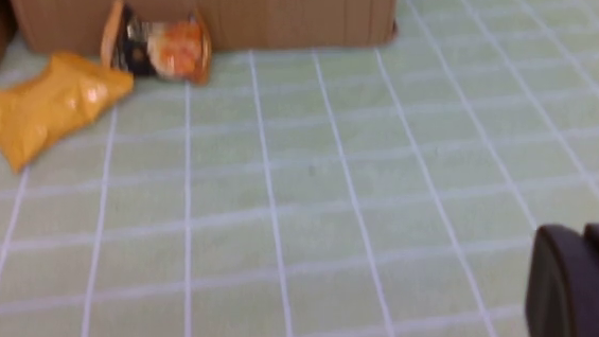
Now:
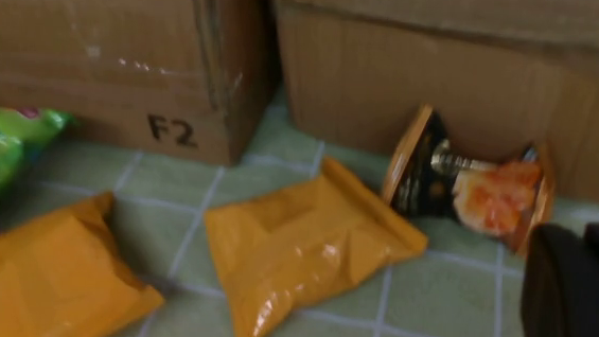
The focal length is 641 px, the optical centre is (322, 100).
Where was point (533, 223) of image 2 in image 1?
[204, 64]
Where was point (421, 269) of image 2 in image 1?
[136, 102]
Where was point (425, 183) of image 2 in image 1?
[128, 51]
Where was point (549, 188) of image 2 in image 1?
[207, 39]
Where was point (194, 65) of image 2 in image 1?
out of view
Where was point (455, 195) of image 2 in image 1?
[150, 55]
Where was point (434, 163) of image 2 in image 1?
[129, 35]
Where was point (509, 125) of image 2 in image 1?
[173, 2]
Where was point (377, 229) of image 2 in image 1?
[98, 77]
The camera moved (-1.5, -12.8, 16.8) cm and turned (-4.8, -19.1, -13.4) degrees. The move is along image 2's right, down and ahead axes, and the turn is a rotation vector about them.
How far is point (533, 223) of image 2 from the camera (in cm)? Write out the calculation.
Match in image 1: (204, 64)
Lens distortion: small
With the camera's turn undone = (204, 64) rotated by (4.8, 19.1, 13.4) degrees = (436, 8)
Parallax in y = 8 - 223 = -215 px
Pixels from centre = 8 - 100 = -92 px
Depth = (focal length * move down - pixels from centre * move ahead) / parallax = (641 * (-12.8) - (-92) * 16.8) / (-215) = (-8204.8 - (-1545.6)) / (-215) = -6659.2 / (-215) = 31.0 cm
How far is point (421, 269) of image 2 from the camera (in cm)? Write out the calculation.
Match in image 1: (136, 102)
Lens distortion: small
With the camera's turn undone = (136, 102) rotated by (4.8, 19.1, 13.4) degrees = (363, 32)
Parallax in y = 32 - 269 = -237 px
Pixels from centre = 32 - 100 = -68 px
Depth = (focal length * move down - pixels from centre * move ahead) / parallax = (641 * (-12.8) - (-68) * 16.8) / (-237) = (-8204.8 - (-1142.4)) / (-237) = -7062.4 / (-237) = 29.8 cm
